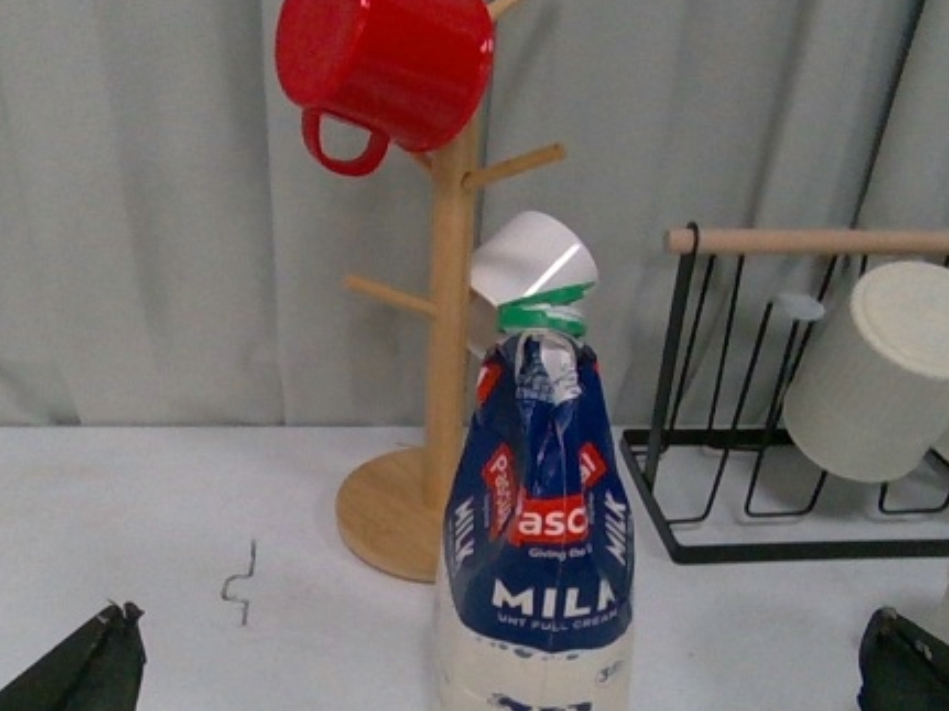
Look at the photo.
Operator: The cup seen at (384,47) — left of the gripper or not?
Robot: Yes
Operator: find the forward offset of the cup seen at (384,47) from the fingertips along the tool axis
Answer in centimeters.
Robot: Around 29.6 centimeters forward.
